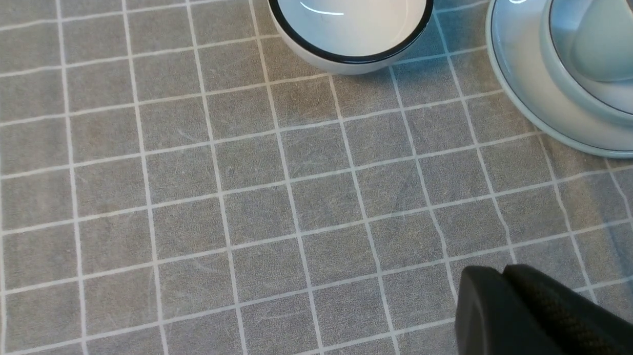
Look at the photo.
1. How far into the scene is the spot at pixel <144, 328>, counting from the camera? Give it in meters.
Roughly 0.297 m from the viewpoint.
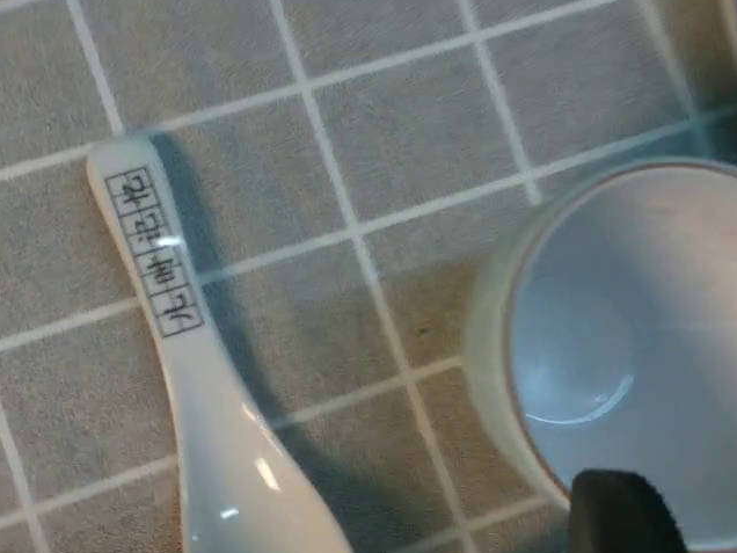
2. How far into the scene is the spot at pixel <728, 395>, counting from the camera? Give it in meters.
Roughly 0.268 m from the viewpoint.
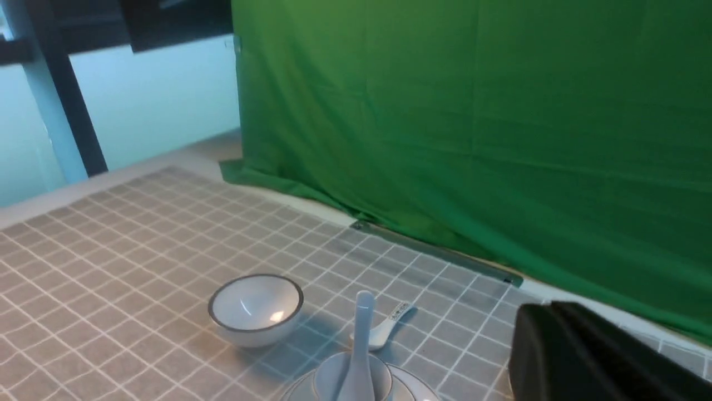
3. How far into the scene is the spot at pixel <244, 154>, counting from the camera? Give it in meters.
Roughly 1.060 m from the viewpoint.
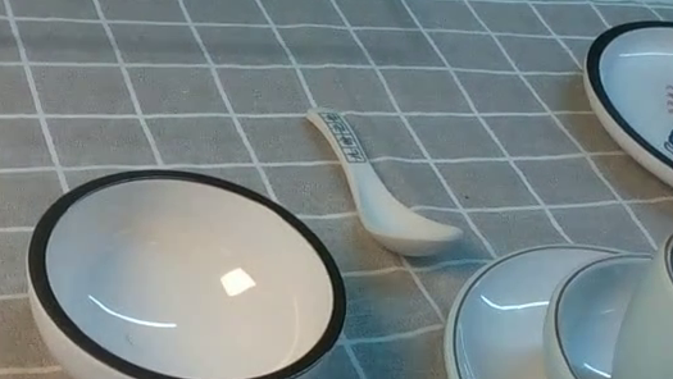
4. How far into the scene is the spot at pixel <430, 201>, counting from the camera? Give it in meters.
Roughly 0.574 m from the viewpoint.
